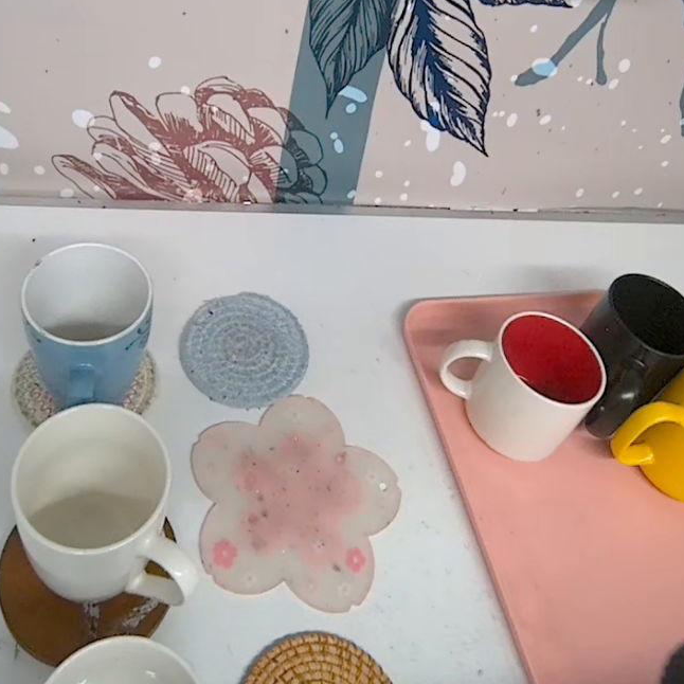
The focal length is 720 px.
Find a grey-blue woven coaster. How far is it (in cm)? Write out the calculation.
Location: (240, 336)
Edge pixels: (183, 367), (305, 336)
Apparent size = sqrt((305 - 183)^2 + (367 - 336)^2) = 126 px
True size ≈ 10.6 cm
Depth = focal length * true size / apparent size = 720 * 10.6 / 126 = 60.6 cm
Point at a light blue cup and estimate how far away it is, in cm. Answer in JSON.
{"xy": [86, 297], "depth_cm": 49.7}
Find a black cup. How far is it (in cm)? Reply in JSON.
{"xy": [643, 367], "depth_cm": 55.7}
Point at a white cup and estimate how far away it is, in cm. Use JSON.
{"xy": [92, 473], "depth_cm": 43.5}
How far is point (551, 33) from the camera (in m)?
0.687
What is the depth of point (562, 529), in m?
0.543
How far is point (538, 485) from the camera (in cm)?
56.3
